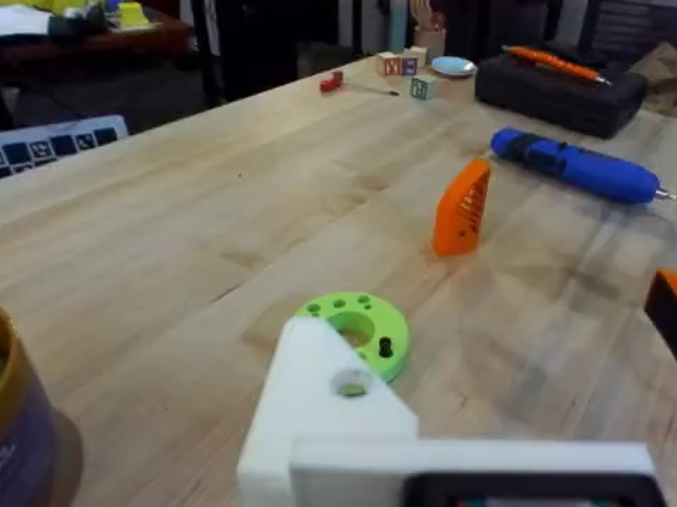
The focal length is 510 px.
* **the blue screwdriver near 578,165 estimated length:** 227 millimetres.
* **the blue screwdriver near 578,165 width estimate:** 46 millimetres.
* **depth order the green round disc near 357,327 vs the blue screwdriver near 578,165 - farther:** The blue screwdriver.
